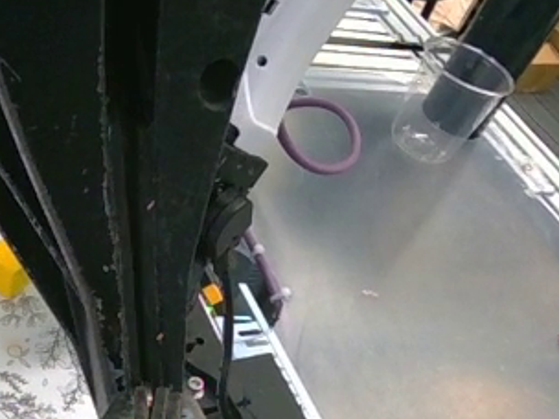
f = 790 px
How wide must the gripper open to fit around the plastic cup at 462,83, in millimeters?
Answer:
Approximately 76mm.
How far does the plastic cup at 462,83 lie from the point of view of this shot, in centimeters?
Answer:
68.1cm or so.
